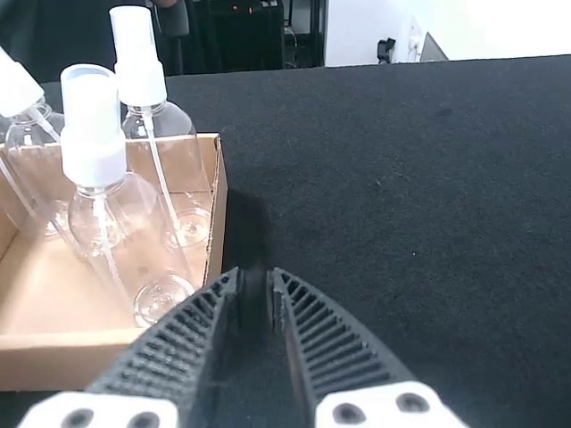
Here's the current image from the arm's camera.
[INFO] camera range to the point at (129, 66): 18.5 cm
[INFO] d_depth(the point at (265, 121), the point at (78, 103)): 20.7 cm
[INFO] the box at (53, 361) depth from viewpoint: 18.7 cm
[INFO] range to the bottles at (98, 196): 16.3 cm
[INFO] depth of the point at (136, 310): 22.6 cm
